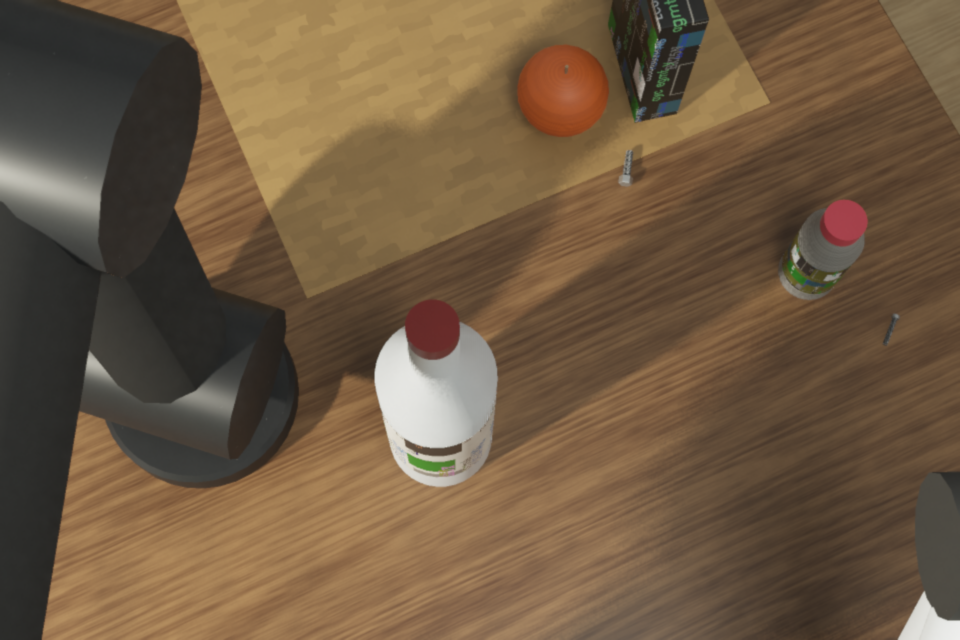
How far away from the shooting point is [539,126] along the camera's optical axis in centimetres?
111.0

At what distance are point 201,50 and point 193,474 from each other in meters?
0.35

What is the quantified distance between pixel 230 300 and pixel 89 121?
0.39m

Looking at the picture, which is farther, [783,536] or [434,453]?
[783,536]

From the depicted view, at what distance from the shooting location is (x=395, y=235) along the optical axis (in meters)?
1.12

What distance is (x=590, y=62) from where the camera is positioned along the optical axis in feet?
3.60

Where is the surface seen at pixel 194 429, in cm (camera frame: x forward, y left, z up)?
(93.4, 18.4, -7.1)

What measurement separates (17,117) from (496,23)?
64.6 centimetres

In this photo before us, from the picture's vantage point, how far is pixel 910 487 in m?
1.07

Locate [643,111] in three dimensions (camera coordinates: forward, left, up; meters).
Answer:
(1.128, -0.127, 0.162)

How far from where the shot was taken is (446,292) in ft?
3.63

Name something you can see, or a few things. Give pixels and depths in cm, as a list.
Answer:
- box (656, 51): 102.7 cm
- bottle (823, 250): 102.2 cm

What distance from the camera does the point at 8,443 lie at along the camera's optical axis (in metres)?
0.60

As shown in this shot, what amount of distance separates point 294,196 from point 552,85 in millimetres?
218

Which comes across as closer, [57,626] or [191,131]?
[191,131]

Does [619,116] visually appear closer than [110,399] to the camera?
No

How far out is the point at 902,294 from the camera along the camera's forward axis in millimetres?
1111

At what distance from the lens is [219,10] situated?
3.840ft
